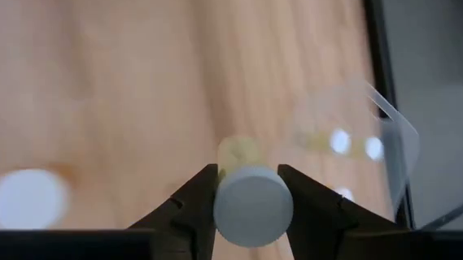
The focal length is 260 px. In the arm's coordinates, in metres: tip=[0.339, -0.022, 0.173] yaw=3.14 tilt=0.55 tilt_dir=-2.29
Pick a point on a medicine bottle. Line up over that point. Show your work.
Medicine bottle: pixel (252, 202)
Spot straight below the gripper: (172, 153)
Offset right in the picture ≈ -0.013 m, after correcting for the viewing angle (in raw pixels, the point is right of the landing spot)
Offset up in the picture ≈ -0.005 m
Picture right, in the arm's axes = (cos(yaw), sin(yaw)) = (cos(3.14), sin(3.14)) = (-1.000, 0.002)
Picture up, in the arm's axes = (-sin(yaw), cos(yaw)) = (-0.002, -1.000)
Move = offset right × picture right + offset up × picture up = -0.013 × (-1.000, 0.002) + (-0.005) × (-0.002, -1.000) = (0.013, 0.005) m
Goal = tip + move = (0.339, -0.022) + (0.013, 0.005) = (0.352, -0.017) m
Length of the move = √(0.013² + 0.005²) = 0.014 m
Lined up before the move (within 0.02 m)? 0.014 < 0.02, so yes
